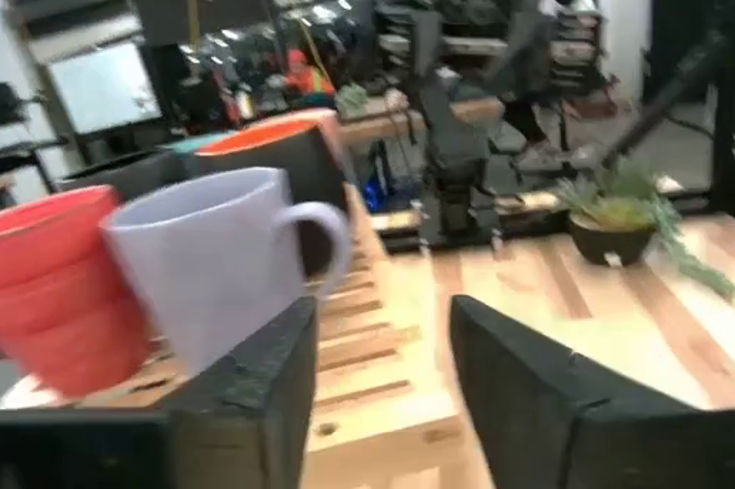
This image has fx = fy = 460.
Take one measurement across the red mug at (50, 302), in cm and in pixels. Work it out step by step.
True span ≈ 11.2 cm
Edge pixels: (20, 206), (80, 395)
Apparent span = √((80 − 20)² + (395 − 206)²) = 198 px
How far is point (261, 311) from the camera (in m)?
0.23
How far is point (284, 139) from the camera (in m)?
0.31
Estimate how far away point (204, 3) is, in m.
4.56
